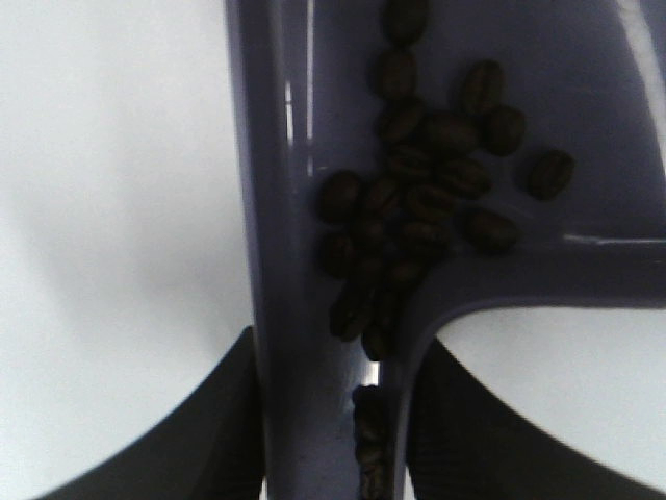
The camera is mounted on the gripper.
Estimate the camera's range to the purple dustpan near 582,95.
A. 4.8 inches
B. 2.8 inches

A. 4.8 inches

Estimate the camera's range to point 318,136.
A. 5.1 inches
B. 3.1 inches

A. 5.1 inches

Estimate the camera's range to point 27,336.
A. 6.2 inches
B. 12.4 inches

A. 6.2 inches

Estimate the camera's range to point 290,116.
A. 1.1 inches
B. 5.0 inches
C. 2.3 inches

B. 5.0 inches

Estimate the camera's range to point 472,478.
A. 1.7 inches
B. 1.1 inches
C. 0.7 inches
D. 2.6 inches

D. 2.6 inches

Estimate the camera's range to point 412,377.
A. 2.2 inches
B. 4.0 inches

B. 4.0 inches

